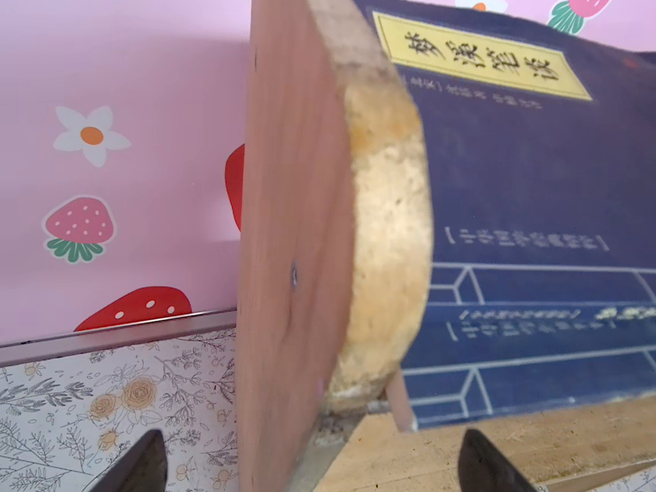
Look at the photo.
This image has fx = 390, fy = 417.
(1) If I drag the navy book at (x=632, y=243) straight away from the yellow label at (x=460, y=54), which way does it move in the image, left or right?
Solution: right
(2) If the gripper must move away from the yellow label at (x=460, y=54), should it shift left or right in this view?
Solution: left
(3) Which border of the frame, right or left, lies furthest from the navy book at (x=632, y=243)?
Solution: left
